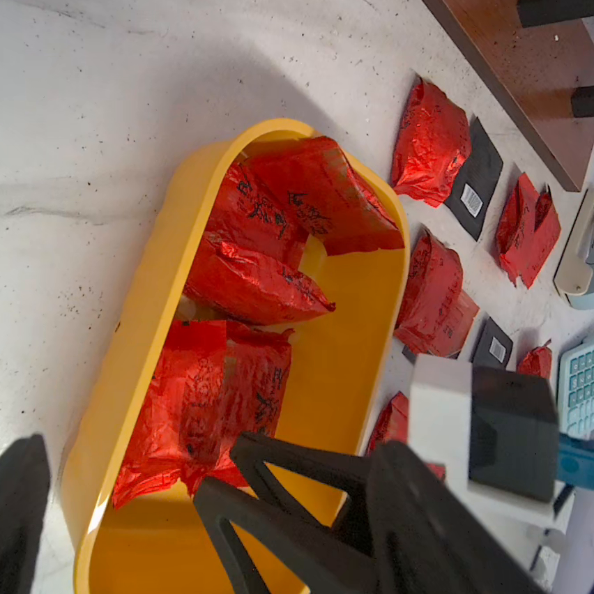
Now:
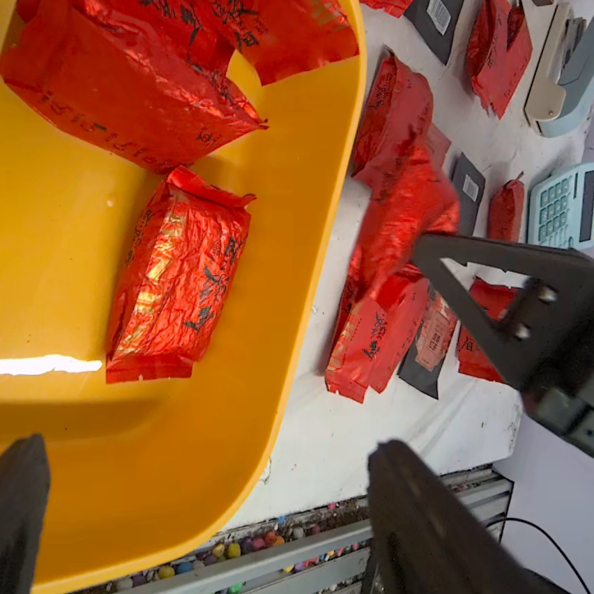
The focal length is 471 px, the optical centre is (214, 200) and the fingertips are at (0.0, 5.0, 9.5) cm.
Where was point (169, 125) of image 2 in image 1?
[265, 310]
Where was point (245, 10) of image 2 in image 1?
[320, 216]
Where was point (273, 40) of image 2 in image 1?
[338, 232]
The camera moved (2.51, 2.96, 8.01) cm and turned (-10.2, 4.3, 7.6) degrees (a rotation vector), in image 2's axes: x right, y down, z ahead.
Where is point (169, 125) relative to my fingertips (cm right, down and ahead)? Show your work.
Same point in image 1: (265, 310)
Lens distortion: small, but non-square pixels can throw off triangulation
Depth ≈ 18.3 cm
Right of the camera ≈ -1.8 cm
Down from the camera ≈ -2.7 cm
Offset = (right, down, depth) - fingertips = (-1.8, -2.7, 18.3) - (0.0, 5.0, 9.5) = (-1.8, -7.7, 8.8) cm
Would closing now pinch that exact spot? no
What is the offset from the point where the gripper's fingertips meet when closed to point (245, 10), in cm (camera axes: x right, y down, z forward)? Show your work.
Same point in image 1: (320, 216)
Lens distortion: small, but non-square pixels can throw off triangulation
Depth ≈ 21.1 cm
Right of the camera ≈ 1.4 cm
Down from the camera ≈ -8.0 cm
Offset = (right, down, depth) - fingertips = (1.4, -8.0, 21.1) - (0.0, 5.0, 9.5) = (1.4, -13.0, 11.6) cm
Would closing now pinch that exact spot? no
